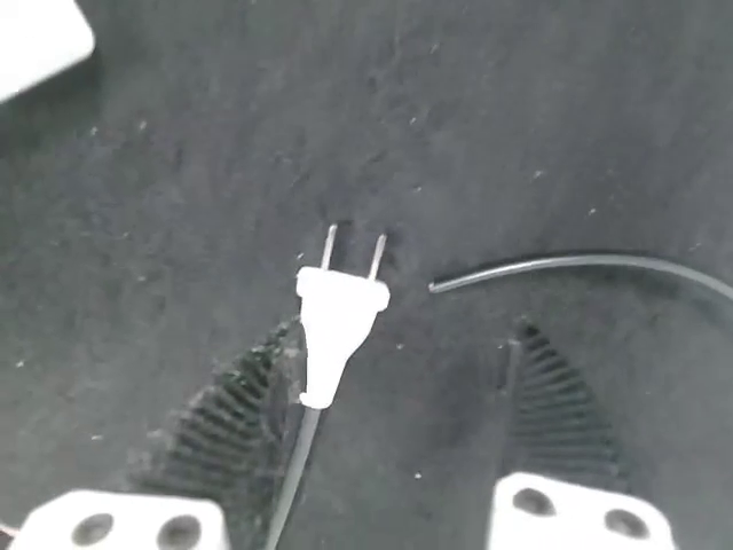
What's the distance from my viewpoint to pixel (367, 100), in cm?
about 12.9 centimeters

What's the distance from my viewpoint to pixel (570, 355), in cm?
about 15.9 centimeters

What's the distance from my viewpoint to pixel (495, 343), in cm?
about 15.4 centimeters

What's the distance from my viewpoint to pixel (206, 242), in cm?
about 13.3 centimeters

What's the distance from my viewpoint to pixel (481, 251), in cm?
about 14.5 centimeters

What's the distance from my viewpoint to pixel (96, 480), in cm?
about 14.6 centimeters

